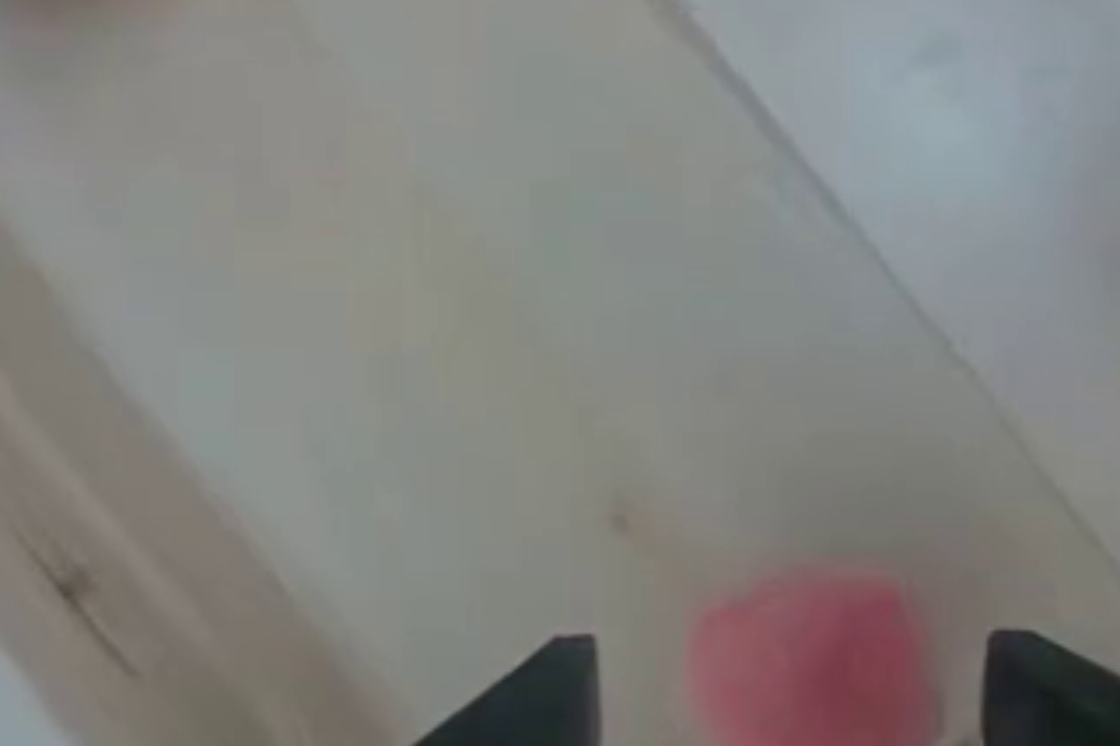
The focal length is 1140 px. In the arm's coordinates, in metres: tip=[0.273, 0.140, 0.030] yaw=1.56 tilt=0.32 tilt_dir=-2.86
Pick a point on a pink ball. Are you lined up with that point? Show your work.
Pink ball: at (810, 681)
Going straight down, the gripper lands at: (796, 616)
Offset right in the image ~ 0.001 m
Offset up in the image ~ -0.007 m
Image right, in the arm's axes = (cos(yaw), sin(yaw)) = (cos(1.56), sin(1.56)) = (0.011, 1.000)
Image up, in the arm's axes = (-sin(yaw), cos(yaw)) = (-1.000, 0.011)
Move = offset right * image right + offset up * image up = 0.001 * (0.011, 1.000) + (-0.007) * (-1.000, 0.011) = (0.007, 0.001) m
New position = tip + move = (0.273, 0.140) + (0.007, 0.001) = (0.280, 0.141) m
Distance to move = sqrt(0.007**2 + 0.001**2) = 0.007 m
Lined up (within 0.02 m)? 0.007 < 0.02, so yes
